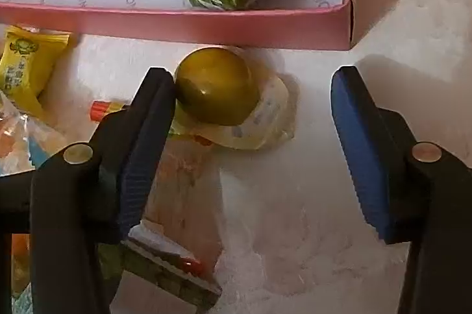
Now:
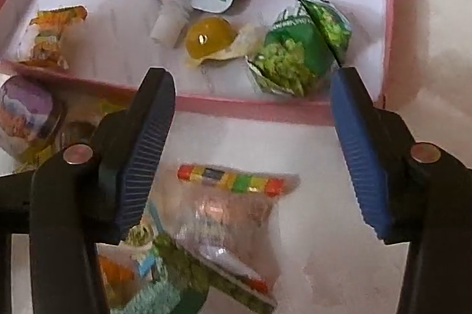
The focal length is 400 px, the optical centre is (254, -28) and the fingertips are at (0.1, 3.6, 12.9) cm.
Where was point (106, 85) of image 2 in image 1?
[17, 7]
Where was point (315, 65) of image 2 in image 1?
out of view
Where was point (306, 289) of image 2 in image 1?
[257, 271]
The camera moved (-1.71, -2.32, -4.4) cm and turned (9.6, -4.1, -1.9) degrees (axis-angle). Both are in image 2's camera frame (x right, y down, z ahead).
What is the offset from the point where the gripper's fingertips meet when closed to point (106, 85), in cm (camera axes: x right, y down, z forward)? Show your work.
Match in image 1: (17, 7)
Lens distortion: too large to triangulate
Depth by eye ≈ 18.4 cm
Right of the camera ≈ -7.4 cm
Down from the camera ≈ 5.6 cm
From the fingertips = (right, down, depth) - fingertips = (-7.4, 5.6, 18.4) - (0.1, 3.6, 12.9) = (-7.5, 2.0, 5.5) cm
Between the fingers? no
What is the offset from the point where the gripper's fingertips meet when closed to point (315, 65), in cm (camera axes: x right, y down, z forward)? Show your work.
Match in image 1: out of view, so can't triangulate
Depth by eye ≈ 16.4 cm
Right of the camera = (x - centre x) * depth / focal length = (315 - 254) * 16.4 / 400 = 2.5 cm
Down from the camera = (y - centre y) * depth / focal length = (65 - (-28)) * 16.4 / 400 = 3.8 cm
From the fingertips = (right, down, depth) - fingertips = (2.5, 3.8, 16.4) - (0.1, 3.6, 12.9) = (2.4, 0.2, 3.5) cm
Between the fingers? no
